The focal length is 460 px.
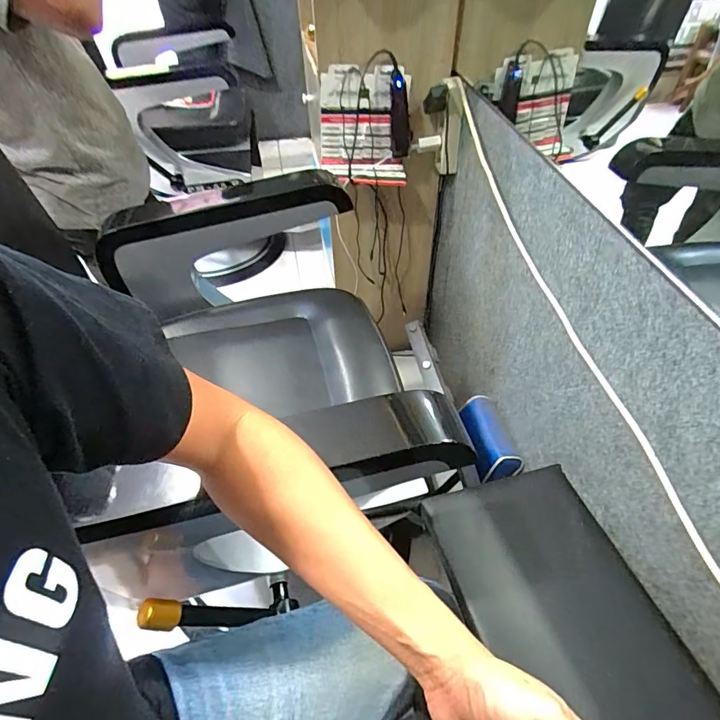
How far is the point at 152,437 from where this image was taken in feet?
1.073

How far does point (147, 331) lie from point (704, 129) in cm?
143.6

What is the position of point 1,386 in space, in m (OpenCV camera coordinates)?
(-0.174, 0.013, 0.223)

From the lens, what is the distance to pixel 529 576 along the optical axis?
0.524 meters

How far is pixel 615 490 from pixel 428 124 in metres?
0.833

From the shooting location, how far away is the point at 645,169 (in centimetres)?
94.0

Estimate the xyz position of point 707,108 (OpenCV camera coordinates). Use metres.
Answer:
(0.865, -0.626, 1.139)

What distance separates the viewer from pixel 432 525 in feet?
1.938

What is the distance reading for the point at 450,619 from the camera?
0.333 meters

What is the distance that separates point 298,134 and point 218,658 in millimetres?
2606

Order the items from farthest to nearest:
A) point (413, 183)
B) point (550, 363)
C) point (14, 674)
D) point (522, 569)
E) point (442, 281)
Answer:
point (442, 281) > point (413, 183) > point (550, 363) > point (522, 569) > point (14, 674)

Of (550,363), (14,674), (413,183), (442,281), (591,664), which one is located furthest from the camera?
(442,281)

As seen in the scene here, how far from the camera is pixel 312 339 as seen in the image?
84.1 centimetres

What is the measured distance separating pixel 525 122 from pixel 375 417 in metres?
0.930

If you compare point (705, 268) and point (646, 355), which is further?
point (705, 268)

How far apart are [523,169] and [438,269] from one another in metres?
0.548

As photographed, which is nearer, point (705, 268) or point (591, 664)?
point (591, 664)

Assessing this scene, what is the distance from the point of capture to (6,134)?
0.787 meters

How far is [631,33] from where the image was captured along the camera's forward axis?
60.42 inches

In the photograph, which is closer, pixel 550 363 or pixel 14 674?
pixel 14 674

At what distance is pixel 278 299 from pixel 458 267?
51.1 cm

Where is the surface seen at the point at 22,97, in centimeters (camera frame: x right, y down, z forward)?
(-54.2, -42.2, 74.3)

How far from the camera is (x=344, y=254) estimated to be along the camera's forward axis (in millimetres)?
1176
